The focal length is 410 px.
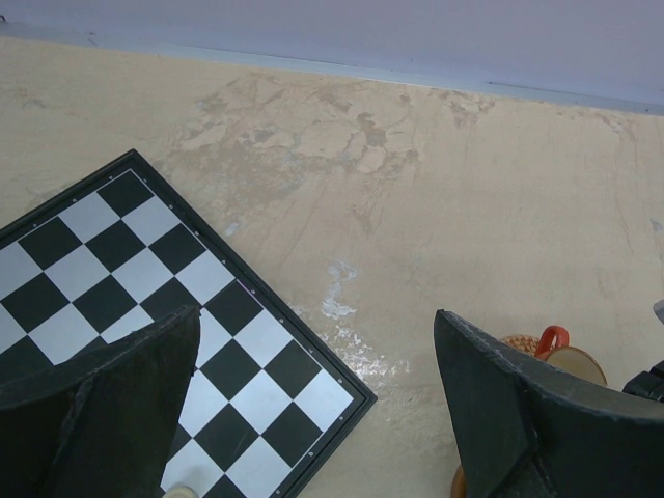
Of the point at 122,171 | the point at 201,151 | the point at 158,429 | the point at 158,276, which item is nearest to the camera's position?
the point at 158,429

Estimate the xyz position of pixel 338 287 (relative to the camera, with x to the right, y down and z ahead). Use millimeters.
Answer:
(0, 34, 389)

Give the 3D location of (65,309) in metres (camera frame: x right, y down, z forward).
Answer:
(-0.214, 0.045, 0.313)

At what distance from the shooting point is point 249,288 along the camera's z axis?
35.0cm

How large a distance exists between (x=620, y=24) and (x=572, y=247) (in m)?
0.272

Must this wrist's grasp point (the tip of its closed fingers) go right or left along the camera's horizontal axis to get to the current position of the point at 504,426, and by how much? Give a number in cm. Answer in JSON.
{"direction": "right", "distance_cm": 4.5}

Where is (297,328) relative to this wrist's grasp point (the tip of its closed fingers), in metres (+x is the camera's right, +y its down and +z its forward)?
(-0.027, 0.041, 0.199)

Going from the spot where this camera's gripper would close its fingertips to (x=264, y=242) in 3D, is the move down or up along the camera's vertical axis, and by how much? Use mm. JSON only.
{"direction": "up", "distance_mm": 34}

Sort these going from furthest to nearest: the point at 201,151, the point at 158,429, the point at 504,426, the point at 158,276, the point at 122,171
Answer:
1. the point at 201,151
2. the point at 122,171
3. the point at 158,276
4. the point at 158,429
5. the point at 504,426

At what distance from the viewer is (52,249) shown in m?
0.328

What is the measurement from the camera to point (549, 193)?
48.6 centimetres

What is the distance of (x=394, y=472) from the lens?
341 millimetres

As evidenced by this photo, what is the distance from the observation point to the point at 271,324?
1.126ft

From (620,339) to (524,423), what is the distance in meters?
0.449

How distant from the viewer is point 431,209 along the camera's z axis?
44.3 cm

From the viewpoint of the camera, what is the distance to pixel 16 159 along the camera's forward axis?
36.8 cm

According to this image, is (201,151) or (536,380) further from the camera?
(201,151)

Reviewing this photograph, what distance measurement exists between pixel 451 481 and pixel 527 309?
0.615 feet

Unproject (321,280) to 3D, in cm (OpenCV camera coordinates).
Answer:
(-1.7, 2.7, 38.8)

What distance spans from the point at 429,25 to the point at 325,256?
29.9 centimetres

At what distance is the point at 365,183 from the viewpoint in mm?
438

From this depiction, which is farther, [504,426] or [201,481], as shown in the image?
[201,481]

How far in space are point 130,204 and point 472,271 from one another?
33.8cm

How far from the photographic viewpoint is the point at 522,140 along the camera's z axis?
0.508m

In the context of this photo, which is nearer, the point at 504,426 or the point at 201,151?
the point at 504,426

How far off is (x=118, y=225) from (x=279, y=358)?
17.9 centimetres

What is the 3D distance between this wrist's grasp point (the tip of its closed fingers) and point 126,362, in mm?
68
